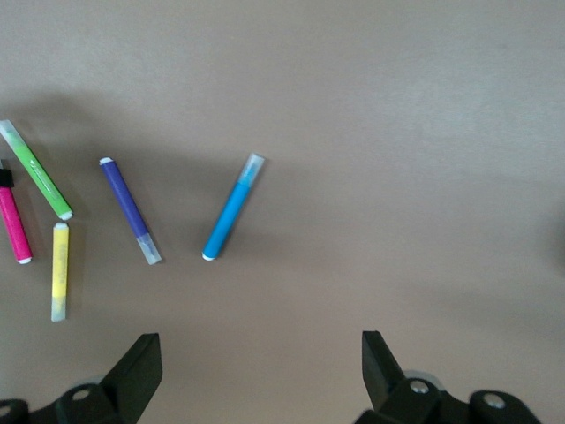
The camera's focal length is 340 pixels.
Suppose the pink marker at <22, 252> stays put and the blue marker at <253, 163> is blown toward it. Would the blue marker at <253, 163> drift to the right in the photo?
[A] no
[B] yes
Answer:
A
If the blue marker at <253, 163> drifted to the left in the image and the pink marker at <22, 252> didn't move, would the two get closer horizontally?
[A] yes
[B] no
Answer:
A
